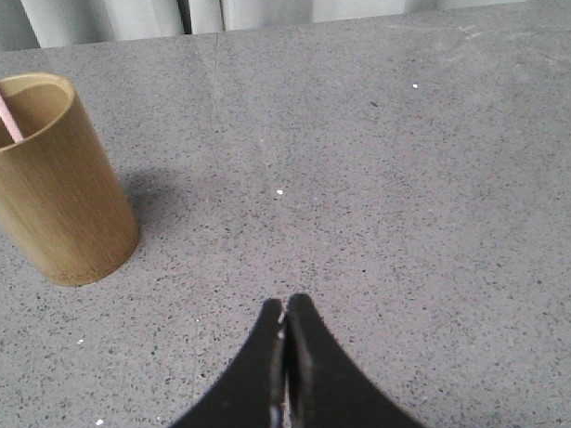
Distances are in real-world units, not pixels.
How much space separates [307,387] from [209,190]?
33.2 cm

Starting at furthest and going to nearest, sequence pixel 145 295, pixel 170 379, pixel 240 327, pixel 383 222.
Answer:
pixel 383 222
pixel 145 295
pixel 240 327
pixel 170 379

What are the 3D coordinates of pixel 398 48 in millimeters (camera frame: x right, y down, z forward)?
(133, -193, 536)

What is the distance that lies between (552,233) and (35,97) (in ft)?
1.230

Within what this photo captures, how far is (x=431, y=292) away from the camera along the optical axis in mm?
315

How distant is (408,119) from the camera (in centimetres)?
44.7

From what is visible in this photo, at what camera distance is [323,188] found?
1.278 feet

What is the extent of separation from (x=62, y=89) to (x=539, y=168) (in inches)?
14.59

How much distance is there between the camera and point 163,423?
0.269 meters

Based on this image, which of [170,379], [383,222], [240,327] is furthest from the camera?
[383,222]

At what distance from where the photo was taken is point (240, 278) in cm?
33.3

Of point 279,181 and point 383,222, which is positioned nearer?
point 383,222

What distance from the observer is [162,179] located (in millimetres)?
410

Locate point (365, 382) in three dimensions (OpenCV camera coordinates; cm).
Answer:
(1.3, 2.8, 7.6)

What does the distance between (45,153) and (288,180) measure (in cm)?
19.7

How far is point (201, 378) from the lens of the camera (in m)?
0.285

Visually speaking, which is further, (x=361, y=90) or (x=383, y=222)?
(x=361, y=90)

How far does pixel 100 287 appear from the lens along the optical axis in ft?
1.098

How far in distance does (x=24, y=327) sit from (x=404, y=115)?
0.369m

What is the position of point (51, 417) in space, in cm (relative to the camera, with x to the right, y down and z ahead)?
(-13.9, 12.1, 27.6)

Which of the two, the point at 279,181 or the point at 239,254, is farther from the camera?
the point at 279,181

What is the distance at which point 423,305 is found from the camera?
30.9 centimetres

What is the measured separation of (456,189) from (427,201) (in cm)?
2.8
